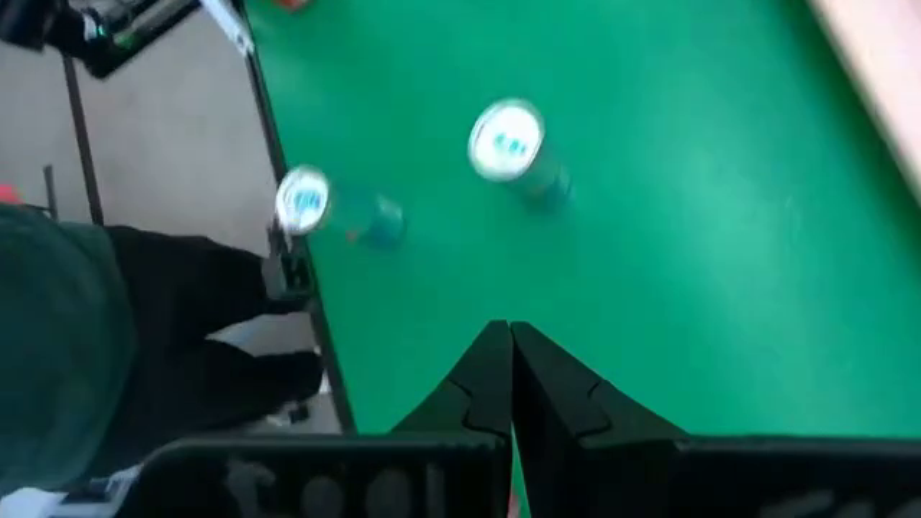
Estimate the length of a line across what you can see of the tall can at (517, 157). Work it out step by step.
Physical size ~ 4.8 cm
Edges: (481, 175), (544, 145)
Size in pixels = sqrt((544 - 481)**2 + (175 - 145)**2) = 70 px
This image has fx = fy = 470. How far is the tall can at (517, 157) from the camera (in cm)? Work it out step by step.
Depth = focal length * physical size / size in pixels = 470 * 4.8 / 70 = 32.2 cm
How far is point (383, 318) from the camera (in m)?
0.494
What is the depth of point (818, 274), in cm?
35.8
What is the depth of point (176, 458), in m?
0.034
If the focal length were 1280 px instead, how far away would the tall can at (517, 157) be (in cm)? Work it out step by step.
Depth = focal length * physical size / size in pixels = 1280 * 4.8 / 70 = 87.8 cm
